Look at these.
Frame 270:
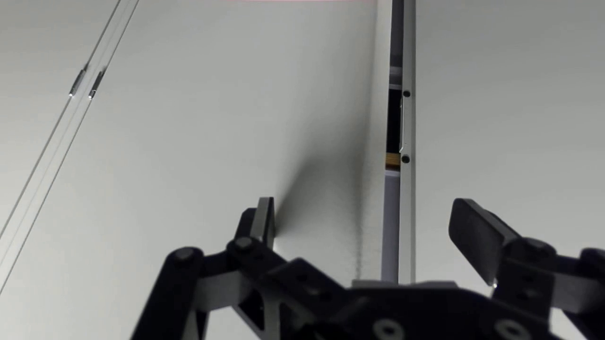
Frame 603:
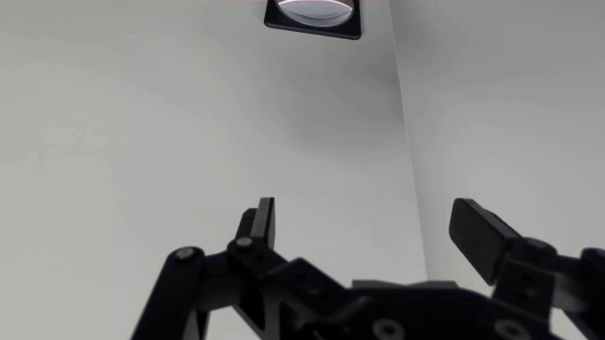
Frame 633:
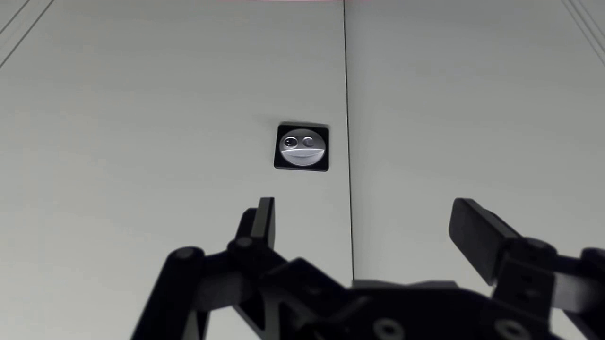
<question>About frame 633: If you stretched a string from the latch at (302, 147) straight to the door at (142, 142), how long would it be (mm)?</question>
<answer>258 mm.</answer>
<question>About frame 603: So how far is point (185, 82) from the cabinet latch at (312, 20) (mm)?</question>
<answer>131 mm.</answer>
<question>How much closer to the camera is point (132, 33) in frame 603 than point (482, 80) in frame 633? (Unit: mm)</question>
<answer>412 mm.</answer>
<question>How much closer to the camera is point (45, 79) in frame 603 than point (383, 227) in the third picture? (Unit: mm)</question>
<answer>232 mm.</answer>
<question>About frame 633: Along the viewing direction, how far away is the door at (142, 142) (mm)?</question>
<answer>520 mm.</answer>
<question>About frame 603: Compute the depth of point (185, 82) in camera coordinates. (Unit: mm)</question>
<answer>271 mm.</answer>
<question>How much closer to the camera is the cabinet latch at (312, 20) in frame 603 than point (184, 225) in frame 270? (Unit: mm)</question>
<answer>231 mm.</answer>
